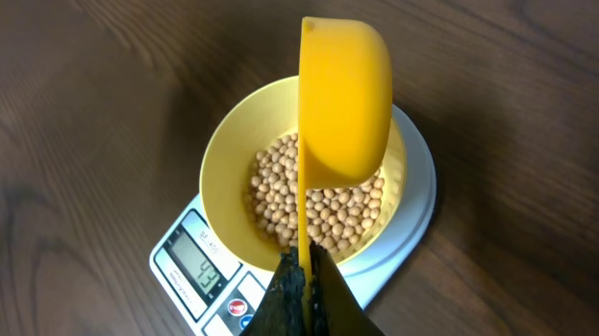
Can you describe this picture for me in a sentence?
A dark gripper holds a yellow scoop above a pale yellow bowl of round beige beans, which sits on a white digital scale on a dark wooden surface.
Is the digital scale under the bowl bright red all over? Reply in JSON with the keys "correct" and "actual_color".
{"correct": false, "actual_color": "white"}
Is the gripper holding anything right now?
Yes, it is holding a yellow scoop by its thin handle.
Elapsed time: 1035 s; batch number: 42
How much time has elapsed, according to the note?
1035 s
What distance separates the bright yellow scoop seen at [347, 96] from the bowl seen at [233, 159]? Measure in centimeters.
Approx. 11.9 cm.
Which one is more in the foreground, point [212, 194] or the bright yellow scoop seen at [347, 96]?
The bright yellow scoop seen at [347, 96].
